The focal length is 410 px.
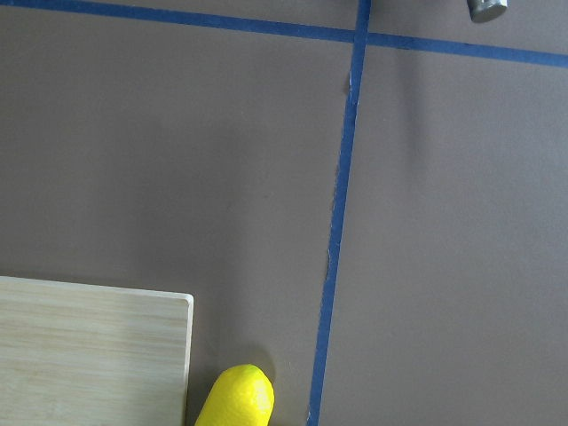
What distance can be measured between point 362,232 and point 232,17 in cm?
21.0

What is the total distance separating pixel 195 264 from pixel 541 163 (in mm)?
307

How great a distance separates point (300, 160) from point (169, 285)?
156 mm

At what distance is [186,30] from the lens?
34.2cm

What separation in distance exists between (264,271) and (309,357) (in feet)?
0.28

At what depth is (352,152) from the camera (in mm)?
347

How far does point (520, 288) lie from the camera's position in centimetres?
35.4

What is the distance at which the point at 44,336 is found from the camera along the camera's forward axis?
13.62 inches

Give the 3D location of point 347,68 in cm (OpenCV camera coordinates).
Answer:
(5.2, -11.9, 34.2)

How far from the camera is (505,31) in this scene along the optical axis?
0.34 meters

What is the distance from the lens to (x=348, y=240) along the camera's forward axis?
35.2cm

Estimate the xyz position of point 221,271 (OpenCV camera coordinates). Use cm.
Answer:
(-5.5, 5.1, 35.5)

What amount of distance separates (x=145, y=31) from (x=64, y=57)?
0.07m

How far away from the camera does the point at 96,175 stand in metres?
0.35

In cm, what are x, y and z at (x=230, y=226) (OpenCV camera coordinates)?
(-4.7, 1.3, 35.2)

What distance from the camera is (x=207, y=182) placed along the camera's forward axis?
0.35 m

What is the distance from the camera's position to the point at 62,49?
1.127ft

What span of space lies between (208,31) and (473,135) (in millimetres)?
239
